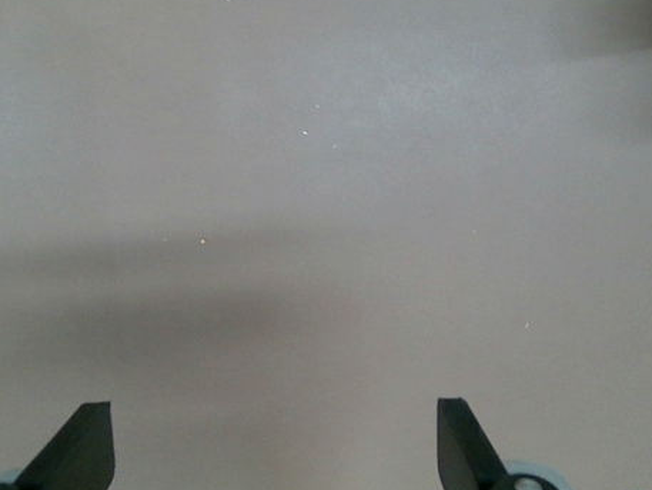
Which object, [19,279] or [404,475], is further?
[404,475]

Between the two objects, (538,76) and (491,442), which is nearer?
(538,76)

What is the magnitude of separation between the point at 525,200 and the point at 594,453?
32.5 centimetres

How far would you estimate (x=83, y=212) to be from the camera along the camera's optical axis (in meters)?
0.638

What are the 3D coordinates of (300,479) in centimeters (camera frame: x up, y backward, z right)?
(-28.9, -70.2, -3.2)

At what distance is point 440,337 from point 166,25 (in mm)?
478

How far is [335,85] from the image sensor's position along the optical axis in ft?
1.996

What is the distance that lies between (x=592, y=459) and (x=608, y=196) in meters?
0.322

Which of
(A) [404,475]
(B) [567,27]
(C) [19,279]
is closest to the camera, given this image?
(B) [567,27]

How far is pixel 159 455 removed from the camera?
0.697m

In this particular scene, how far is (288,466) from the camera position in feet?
2.292

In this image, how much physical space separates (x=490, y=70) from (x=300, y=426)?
473 mm

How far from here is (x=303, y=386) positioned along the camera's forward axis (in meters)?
0.678

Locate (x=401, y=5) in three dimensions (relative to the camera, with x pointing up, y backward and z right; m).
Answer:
(0.263, -0.591, 0.083)

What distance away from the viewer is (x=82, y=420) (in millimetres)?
140

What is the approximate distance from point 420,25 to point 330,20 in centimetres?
9.9

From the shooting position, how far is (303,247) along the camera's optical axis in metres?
0.645

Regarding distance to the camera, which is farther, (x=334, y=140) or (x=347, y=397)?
(x=347, y=397)

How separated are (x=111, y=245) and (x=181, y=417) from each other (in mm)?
229

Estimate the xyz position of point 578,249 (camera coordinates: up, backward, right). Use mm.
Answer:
(-4, -643, 291)

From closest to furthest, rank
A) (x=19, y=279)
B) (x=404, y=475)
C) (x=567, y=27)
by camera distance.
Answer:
(x=567, y=27), (x=19, y=279), (x=404, y=475)

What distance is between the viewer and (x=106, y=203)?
0.635 metres

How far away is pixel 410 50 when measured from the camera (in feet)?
1.971
